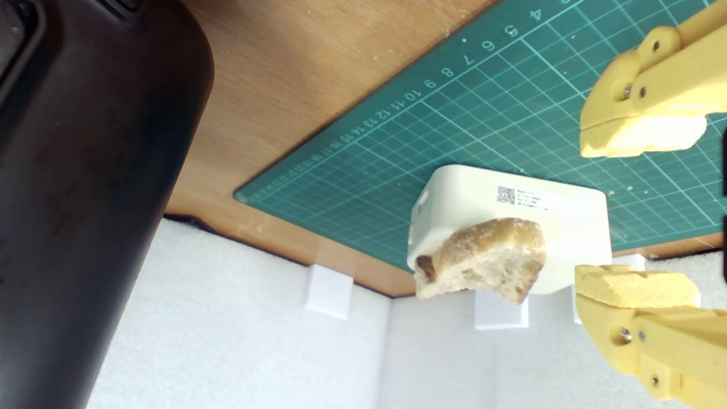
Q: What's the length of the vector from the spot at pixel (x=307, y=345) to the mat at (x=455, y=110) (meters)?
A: 0.446 meters
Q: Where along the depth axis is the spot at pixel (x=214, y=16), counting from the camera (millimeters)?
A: 253 millimeters
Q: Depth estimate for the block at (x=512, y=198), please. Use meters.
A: 0.333 meters
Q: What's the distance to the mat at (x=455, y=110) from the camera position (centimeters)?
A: 29.0 centimeters
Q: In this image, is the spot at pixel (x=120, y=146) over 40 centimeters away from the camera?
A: no
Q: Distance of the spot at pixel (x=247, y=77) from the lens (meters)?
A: 0.296 meters
